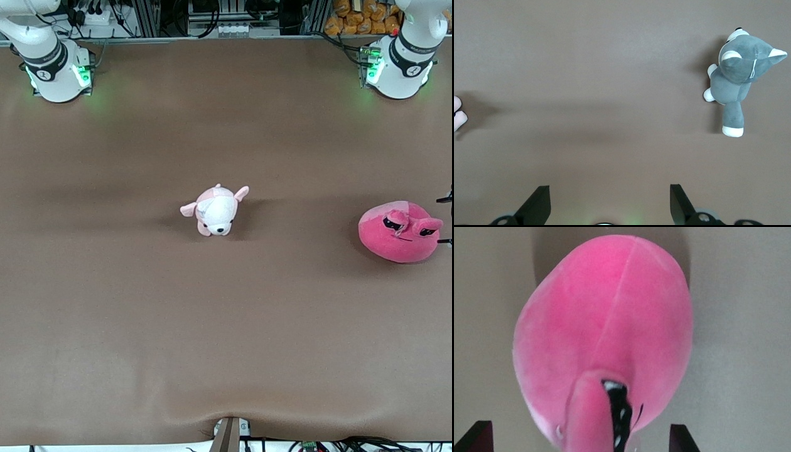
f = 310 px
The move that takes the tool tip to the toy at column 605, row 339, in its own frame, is 13 mm right, 53 mm up and 18 mm forward.
